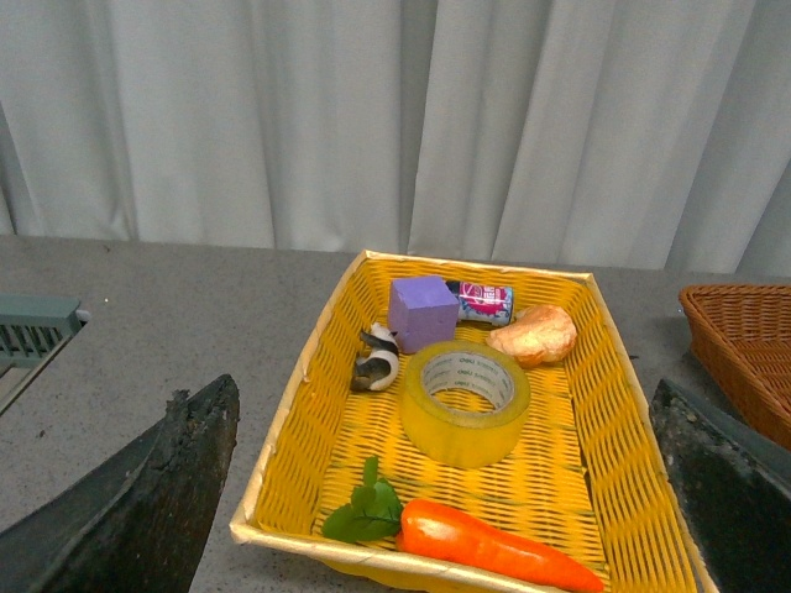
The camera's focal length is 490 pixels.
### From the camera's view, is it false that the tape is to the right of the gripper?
no

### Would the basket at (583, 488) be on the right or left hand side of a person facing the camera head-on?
left

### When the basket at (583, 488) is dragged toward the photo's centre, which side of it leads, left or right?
left

